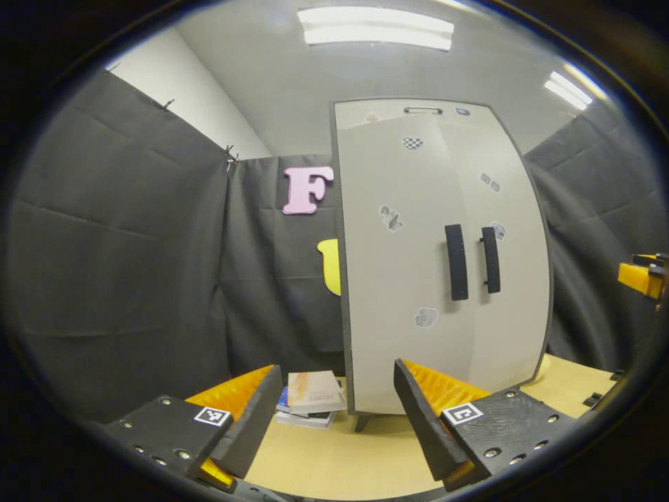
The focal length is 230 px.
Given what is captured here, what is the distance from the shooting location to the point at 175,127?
78.8 centimetres

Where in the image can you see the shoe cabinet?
(435, 278)

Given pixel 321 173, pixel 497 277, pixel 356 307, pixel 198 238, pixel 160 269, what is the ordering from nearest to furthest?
pixel 497 277
pixel 356 307
pixel 160 269
pixel 198 238
pixel 321 173

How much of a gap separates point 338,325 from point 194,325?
758 millimetres

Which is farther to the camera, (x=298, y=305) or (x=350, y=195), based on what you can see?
(x=298, y=305)

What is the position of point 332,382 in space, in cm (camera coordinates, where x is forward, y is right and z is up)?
(88.1, -0.5, -70.1)

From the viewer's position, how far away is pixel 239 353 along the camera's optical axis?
3.529 feet

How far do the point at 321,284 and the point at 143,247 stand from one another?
0.897m

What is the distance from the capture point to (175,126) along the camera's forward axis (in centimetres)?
78.1

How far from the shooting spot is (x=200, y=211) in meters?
1.032

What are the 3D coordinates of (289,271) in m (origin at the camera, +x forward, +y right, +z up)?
(1.178, -0.242, -0.126)

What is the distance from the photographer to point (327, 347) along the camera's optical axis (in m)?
1.142

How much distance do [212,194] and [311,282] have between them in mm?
831

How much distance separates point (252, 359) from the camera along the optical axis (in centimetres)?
108.3

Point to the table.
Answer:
(345, 460)

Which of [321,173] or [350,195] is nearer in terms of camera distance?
[350,195]

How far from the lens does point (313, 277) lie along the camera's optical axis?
1.180m

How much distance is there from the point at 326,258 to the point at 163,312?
33.87 inches

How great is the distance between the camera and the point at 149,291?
0.653 meters
